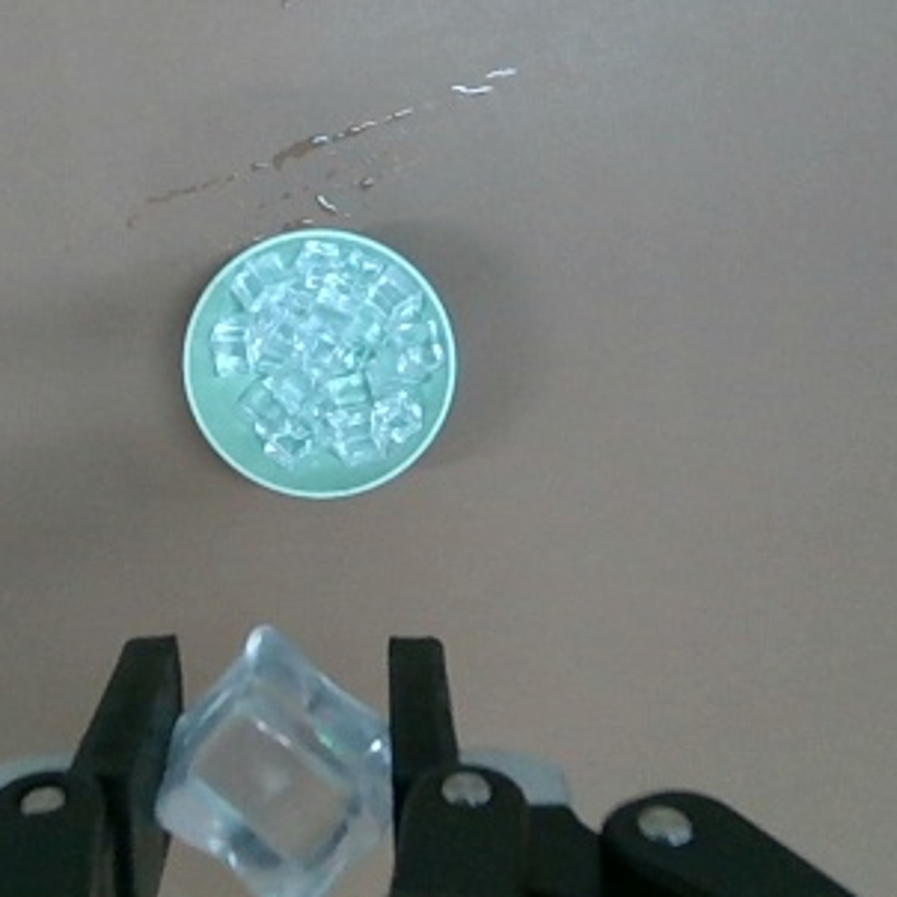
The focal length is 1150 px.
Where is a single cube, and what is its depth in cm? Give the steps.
Location: (268, 806)
Endpoints: (195, 708), (369, 852)
Span in pixels = √((369 - 195)² + (852 - 708)²) = 226 px
Actual span ≈ 3.0 cm
Depth = focal length · actual span / span in pixels = 1150 · 3.0 / 226 = 15.3 cm
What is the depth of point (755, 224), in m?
0.603
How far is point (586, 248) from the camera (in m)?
0.606
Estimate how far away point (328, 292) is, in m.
0.578
